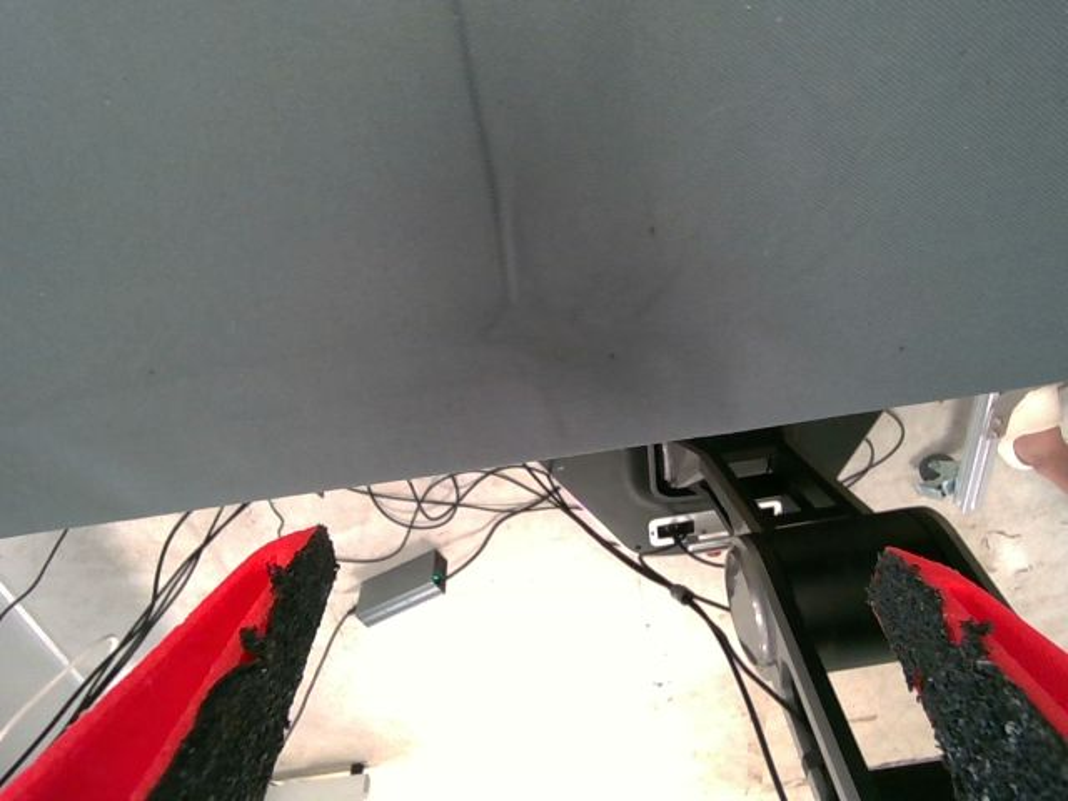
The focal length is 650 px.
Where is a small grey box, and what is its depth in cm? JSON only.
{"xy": [413, 583], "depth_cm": 141.5}
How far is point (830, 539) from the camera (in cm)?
53.8
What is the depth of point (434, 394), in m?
0.231
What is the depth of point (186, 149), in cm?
18.2
